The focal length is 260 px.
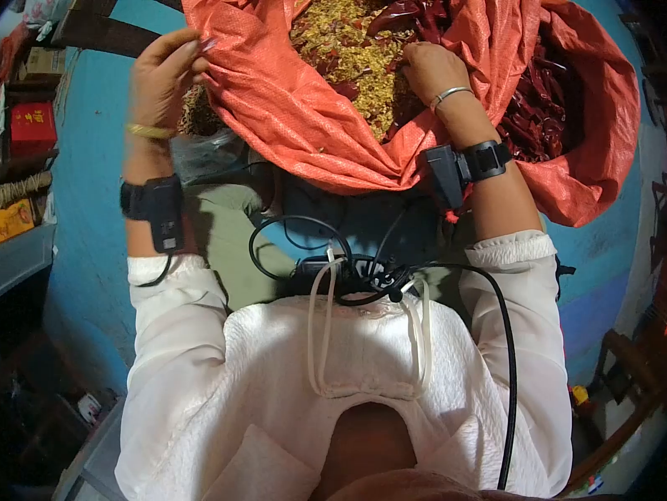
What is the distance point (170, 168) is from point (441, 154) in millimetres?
283

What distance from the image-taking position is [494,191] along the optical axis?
0.724 ft

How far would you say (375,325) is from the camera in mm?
228

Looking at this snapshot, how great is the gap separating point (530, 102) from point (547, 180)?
0.464ft

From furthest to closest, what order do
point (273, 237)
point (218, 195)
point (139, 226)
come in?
point (273, 237), point (218, 195), point (139, 226)

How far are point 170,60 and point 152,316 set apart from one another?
9.71 inches

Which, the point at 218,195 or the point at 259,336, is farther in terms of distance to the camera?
the point at 218,195

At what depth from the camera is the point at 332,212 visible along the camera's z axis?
69.3cm

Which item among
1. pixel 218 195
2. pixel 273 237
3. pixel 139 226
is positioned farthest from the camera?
pixel 273 237

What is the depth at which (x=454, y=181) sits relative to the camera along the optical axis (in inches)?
9.61

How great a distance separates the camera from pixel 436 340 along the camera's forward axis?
22.2 cm

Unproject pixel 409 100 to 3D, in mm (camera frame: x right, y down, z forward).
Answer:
(106, -202, 296)

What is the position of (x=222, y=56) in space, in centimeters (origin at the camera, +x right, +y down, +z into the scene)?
(-11.4, -20.3, 19.3)

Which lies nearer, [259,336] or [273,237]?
[259,336]

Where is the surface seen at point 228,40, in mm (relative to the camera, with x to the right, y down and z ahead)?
(-107, -219, 185)

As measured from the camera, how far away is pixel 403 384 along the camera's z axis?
171 millimetres

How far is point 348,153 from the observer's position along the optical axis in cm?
27.7

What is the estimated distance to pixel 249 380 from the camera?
18.1cm

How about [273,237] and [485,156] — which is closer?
[485,156]

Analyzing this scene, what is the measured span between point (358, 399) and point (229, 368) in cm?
9.8

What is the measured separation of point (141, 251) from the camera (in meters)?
0.206

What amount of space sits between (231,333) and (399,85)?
0.354 m

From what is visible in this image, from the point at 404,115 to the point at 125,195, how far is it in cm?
35.2
